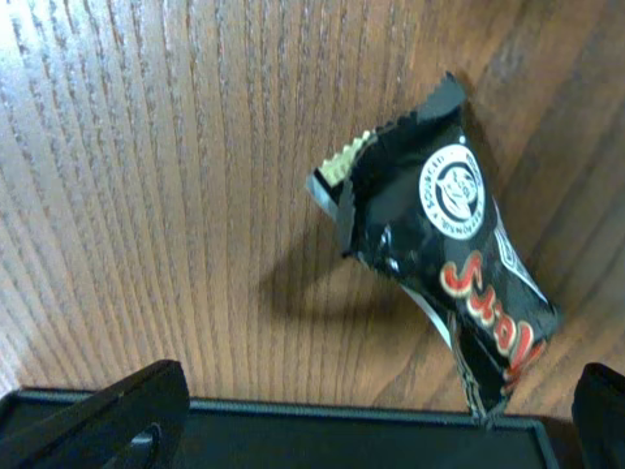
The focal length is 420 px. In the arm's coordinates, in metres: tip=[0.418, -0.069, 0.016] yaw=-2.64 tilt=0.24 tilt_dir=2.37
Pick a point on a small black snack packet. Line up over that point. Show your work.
Small black snack packet: at (401, 190)
Going straight down, the gripper lands at: (366, 298)
Gap right in the picture ~ 0.005 m
Gap up in the picture ~ 0.047 m
Picture right, in the arm's axes = (cos(yaw), sin(yaw)) = (cos(-2.64), sin(-2.64)) = (-0.877, -0.481)
Picture up, in the arm's axes = (-sin(yaw), cos(yaw)) = (0.481, -0.877)
Move = gap right * picture right + gap up * picture up = 0.005 * (-0.877, -0.481) + 0.047 * (0.481, -0.877) = (0.018, -0.044) m
New position = tip + move = (0.418, -0.069) + (0.018, -0.044) = (0.436, -0.113) m
Length of the move = sqrt(0.018**2 + (-0.044)**2) = 0.048 m
Lined up before moving (within 0.02 m)? 0.048 >= 0.02, so no
